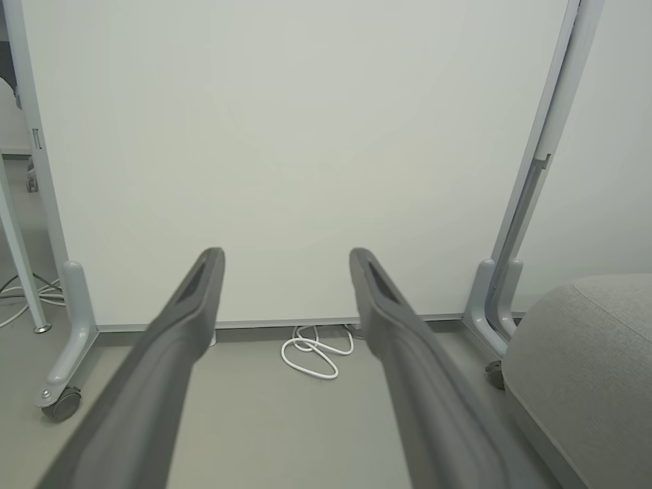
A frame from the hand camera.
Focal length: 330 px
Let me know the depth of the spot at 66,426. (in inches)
Roughly 22.4 inches.
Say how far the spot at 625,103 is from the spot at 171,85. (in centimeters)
Roughly 93.3 centimeters.
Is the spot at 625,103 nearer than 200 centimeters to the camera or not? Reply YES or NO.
YES.
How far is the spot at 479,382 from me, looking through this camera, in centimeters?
Roughly 78.8 centimeters.
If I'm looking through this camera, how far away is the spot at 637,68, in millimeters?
Roughly 697 millimeters.
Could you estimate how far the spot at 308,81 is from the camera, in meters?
Roughly 0.586 meters.
